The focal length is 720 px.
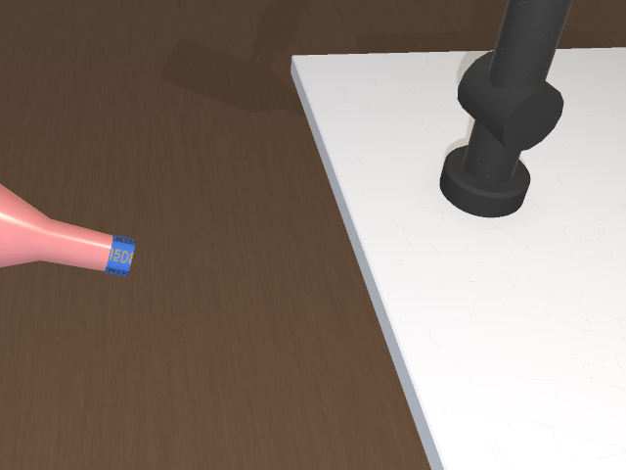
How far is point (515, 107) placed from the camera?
0.677 metres

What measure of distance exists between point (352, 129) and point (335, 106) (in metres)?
0.054

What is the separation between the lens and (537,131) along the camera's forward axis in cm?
71.5

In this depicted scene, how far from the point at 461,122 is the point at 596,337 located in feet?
1.153

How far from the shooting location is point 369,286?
0.713 metres

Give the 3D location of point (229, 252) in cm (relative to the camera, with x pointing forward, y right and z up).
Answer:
(200.4, -23.3, -4.8)

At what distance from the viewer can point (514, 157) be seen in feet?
2.448

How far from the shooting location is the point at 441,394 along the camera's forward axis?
599 millimetres

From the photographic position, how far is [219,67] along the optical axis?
8.982 ft

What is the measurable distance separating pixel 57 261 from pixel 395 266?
32.1 centimetres

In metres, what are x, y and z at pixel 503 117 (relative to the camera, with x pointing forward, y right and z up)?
(0.687, 0.183, 0.113)

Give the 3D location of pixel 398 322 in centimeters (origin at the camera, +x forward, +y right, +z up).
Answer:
(65.3, 7.8, -8.0)

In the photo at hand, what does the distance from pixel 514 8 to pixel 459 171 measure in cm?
18.8

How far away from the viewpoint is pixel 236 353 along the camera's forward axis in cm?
174.7

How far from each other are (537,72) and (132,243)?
404mm

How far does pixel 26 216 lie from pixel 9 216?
13 millimetres

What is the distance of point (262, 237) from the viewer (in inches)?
81.09

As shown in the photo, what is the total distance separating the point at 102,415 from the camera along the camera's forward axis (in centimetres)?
159.2
